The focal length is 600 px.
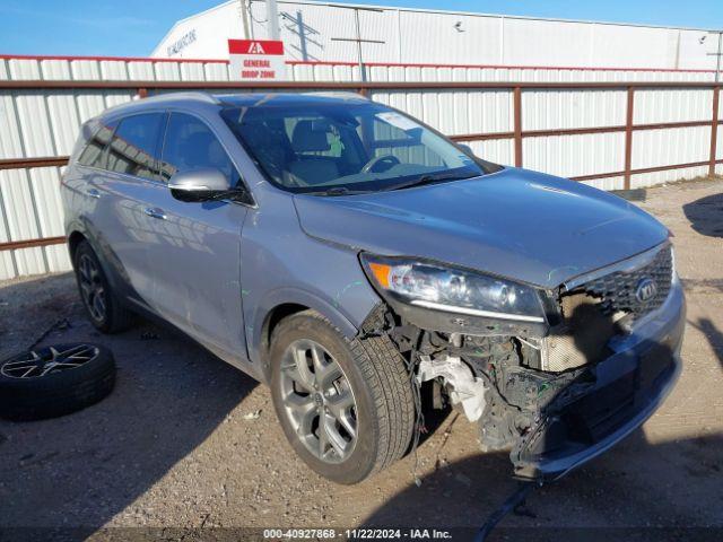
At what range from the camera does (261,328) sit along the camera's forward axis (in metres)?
2.98

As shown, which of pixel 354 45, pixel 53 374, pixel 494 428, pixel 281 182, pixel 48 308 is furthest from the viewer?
pixel 354 45

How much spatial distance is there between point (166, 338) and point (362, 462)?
2.88 m

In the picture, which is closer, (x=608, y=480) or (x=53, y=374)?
(x=608, y=480)

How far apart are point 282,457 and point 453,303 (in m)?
1.46

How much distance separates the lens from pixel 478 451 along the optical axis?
3.09 meters

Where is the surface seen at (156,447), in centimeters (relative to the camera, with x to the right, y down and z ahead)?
(-114, 98, 333)

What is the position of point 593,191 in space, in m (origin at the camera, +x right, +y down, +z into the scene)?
(1.30, -0.45, 3.37)

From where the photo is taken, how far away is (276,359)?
295 centimetres

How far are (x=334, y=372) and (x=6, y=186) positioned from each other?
6548 mm

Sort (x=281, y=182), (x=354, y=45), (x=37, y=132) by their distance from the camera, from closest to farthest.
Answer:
(x=281, y=182), (x=37, y=132), (x=354, y=45)

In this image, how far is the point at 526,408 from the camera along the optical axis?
2.30m

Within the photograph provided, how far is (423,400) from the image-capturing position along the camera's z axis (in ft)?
9.18

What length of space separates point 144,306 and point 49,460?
1229 mm

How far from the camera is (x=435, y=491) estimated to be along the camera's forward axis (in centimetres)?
279

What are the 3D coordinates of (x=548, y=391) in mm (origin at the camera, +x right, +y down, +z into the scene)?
(711, 458, 2281)

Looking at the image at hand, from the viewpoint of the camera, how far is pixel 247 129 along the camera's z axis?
3.33 metres

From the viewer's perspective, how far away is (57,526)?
269 centimetres

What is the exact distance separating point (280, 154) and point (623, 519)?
2.38m

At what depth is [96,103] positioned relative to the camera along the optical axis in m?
7.91

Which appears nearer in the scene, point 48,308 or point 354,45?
point 48,308

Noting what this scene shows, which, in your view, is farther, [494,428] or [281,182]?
[281,182]

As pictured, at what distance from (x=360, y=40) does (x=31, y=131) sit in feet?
69.1
